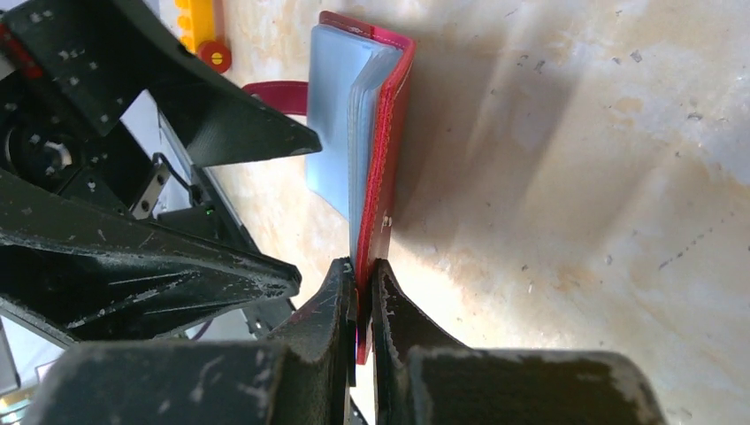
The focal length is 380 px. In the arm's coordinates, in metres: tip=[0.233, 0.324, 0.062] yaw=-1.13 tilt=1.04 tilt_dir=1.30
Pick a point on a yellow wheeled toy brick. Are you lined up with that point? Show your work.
Yellow wheeled toy brick: pixel (202, 40)
Going straight down, the gripper lands at: (447, 242)
Error right in the picture ≈ -0.265 m
Error up in the picture ≈ 0.116 m
Picture right, in the arm's axes = (cos(yaw), sin(yaw)) = (cos(-1.13), sin(-1.13)) = (0.427, -0.904)
Picture up, in the arm's axes = (-sin(yaw), cos(yaw)) = (0.904, 0.427)
Move = error right · picture right + error up · picture up = -0.265 · (0.427, -0.904) + 0.116 · (0.904, 0.427) = (-0.008, 0.289) m
New position = tip + move = (0.233, 0.324) + (-0.008, 0.289) = (0.225, 0.613) m
Distance to move = √((-0.008)² + 0.289²) = 0.289 m
Lined up (within 0.02 m)? 0.289 ≥ 0.02, so no
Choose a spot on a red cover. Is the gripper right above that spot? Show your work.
Red cover: pixel (282, 95)
Going straight down, the gripper lands at: (447, 242)
Error right in the picture ≈ -0.109 m
Error up in the picture ≈ 0.067 m
Picture right, in the arm's axes = (cos(yaw), sin(yaw)) = (cos(-1.13), sin(-1.13)) = (0.427, -0.904)
Picture up, in the arm's axes = (-sin(yaw), cos(yaw)) = (0.904, 0.427)
Move = error right · picture right + error up · picture up = -0.109 · (0.427, -0.904) + 0.067 · (0.904, 0.427) = (0.014, 0.127) m
New position = tip + move = (0.233, 0.324) + (0.014, 0.127) = (0.247, 0.451) m
Distance to move = √(0.014² + 0.127²) = 0.128 m
Lined up (within 0.02 m)? 0.128 ≥ 0.02, so no
